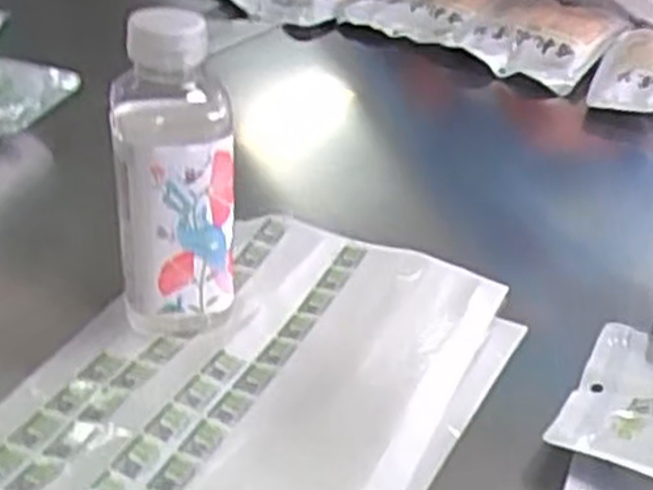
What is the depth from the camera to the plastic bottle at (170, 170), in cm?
51.6
